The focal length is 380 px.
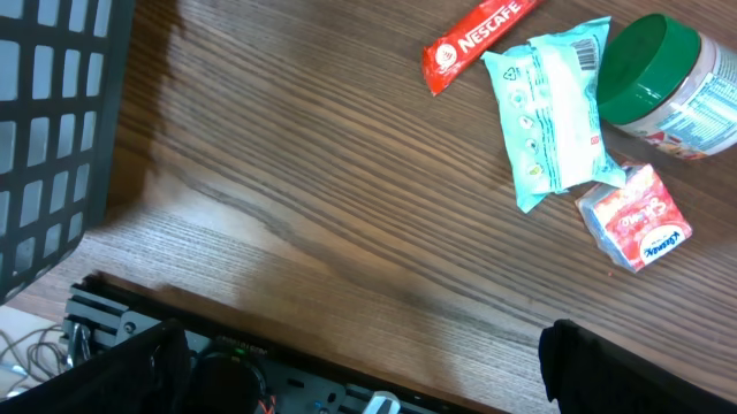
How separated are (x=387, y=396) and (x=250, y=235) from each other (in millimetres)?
188

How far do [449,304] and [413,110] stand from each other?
0.560 feet

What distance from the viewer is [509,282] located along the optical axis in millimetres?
327

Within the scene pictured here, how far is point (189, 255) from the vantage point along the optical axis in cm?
32.1

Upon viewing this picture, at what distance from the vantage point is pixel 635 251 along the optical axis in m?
0.290

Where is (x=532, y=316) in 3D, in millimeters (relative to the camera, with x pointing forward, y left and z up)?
(336, -147, -99)

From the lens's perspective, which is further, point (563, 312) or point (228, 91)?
point (563, 312)

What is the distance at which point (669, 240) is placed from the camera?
288 millimetres

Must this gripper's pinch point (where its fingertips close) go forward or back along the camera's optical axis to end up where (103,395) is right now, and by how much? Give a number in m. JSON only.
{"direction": "back", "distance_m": 0.028}

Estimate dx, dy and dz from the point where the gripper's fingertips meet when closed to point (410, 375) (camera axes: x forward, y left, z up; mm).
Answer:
(259, -40, -126)

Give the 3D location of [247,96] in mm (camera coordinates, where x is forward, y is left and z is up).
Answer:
(285, 93, 85)

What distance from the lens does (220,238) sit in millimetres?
317

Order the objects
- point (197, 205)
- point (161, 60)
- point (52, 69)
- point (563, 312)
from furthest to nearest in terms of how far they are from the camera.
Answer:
point (563, 312) > point (197, 205) > point (161, 60) > point (52, 69)

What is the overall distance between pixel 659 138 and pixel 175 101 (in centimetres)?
34.7

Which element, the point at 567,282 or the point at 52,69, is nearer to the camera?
the point at 52,69

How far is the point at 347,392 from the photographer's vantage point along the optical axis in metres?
0.321

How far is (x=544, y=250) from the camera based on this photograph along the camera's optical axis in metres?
0.318

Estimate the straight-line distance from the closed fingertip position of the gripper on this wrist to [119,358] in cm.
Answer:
5.3

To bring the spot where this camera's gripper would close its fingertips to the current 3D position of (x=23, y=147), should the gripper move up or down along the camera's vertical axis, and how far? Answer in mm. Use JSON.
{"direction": "up", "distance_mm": 64}

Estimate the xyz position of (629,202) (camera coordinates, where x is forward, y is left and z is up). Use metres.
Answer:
(0.281, -0.197, 0.003)

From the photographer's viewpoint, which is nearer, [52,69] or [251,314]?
[52,69]

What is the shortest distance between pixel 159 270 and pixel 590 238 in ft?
1.222

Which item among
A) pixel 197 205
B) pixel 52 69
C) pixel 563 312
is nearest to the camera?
pixel 52 69

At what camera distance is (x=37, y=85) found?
0.185 metres

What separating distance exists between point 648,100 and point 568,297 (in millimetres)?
179

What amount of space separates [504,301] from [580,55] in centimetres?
20.5

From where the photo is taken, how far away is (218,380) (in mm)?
295
